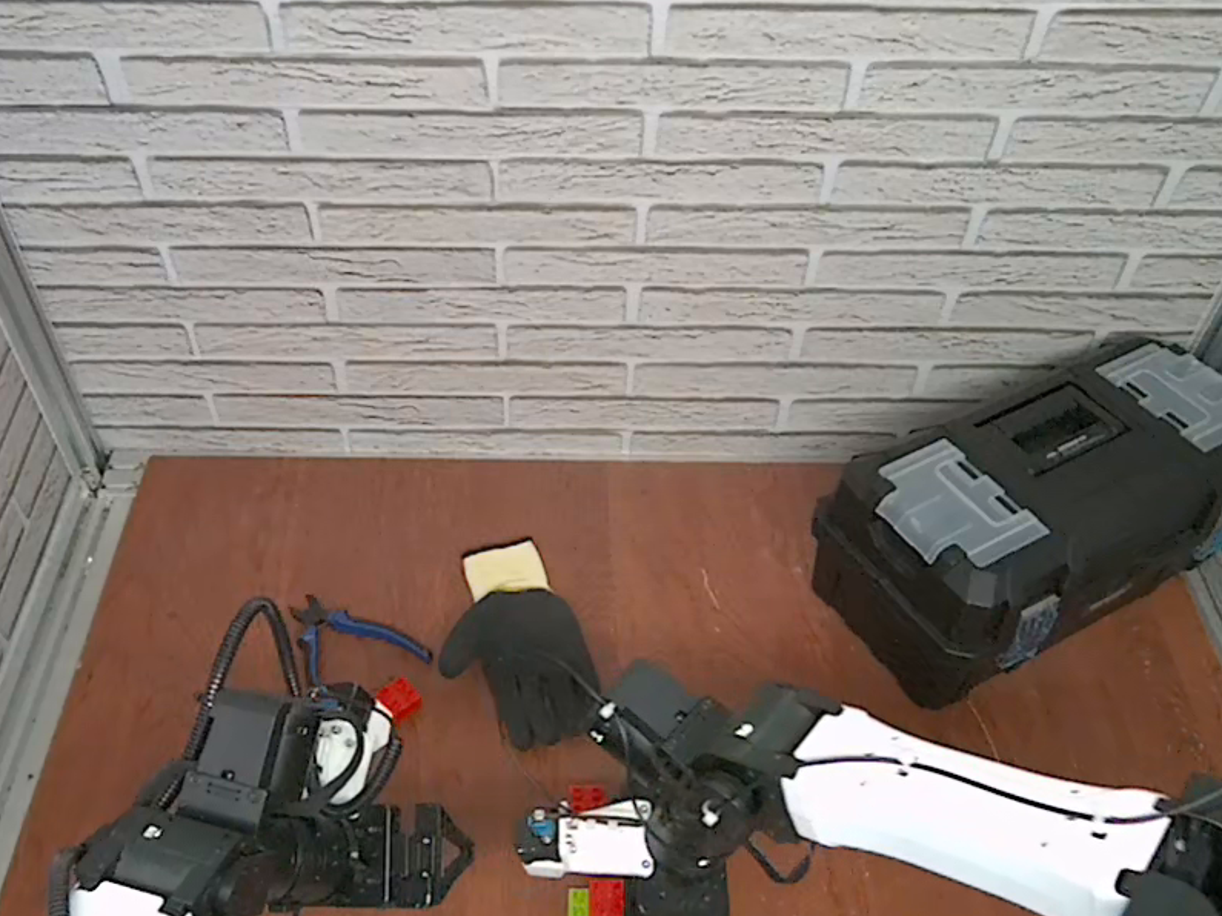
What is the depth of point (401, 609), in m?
1.10
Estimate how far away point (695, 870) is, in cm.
73.1
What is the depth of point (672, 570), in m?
1.14
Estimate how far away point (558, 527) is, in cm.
119.4
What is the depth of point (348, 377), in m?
1.19
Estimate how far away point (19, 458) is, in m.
1.13
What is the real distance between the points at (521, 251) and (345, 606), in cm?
38.4
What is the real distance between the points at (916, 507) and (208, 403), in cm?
75.1
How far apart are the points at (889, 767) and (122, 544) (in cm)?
88.1
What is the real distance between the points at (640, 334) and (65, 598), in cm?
65.1
